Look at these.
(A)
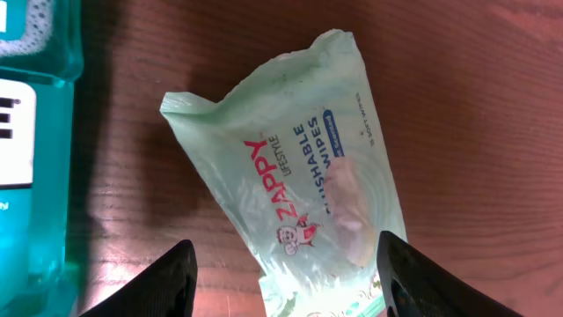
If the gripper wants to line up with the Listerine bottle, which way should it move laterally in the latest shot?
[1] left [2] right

1

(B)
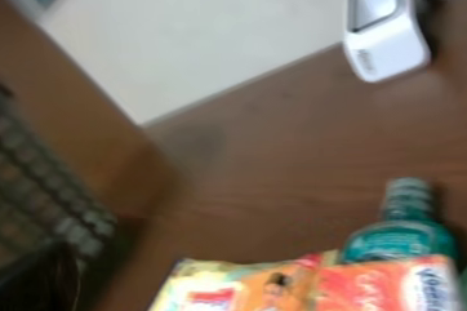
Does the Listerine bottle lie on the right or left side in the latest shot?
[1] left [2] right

2

